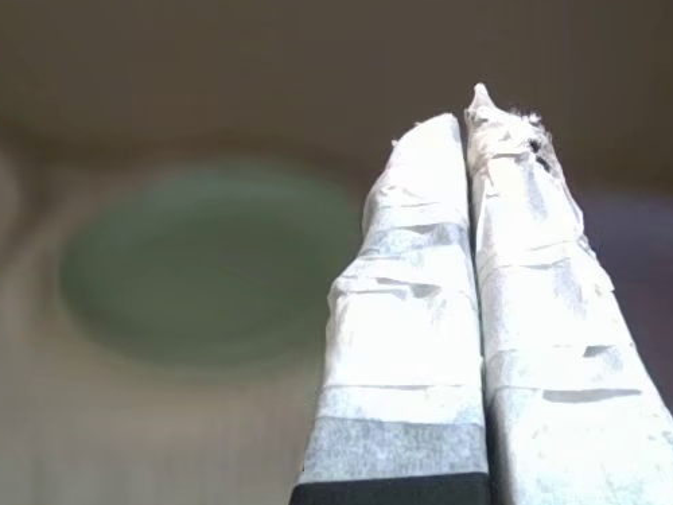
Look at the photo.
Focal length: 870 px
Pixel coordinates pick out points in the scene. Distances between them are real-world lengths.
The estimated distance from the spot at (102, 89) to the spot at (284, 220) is 22.2 centimeters.
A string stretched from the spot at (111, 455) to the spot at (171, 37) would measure 34.0 centimeters.
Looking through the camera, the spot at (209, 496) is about 45.6 centimeters away.
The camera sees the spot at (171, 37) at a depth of 66.9 centimeters.
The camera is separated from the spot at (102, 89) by 70.7 centimeters.
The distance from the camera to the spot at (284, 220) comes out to 59.1 centimeters.
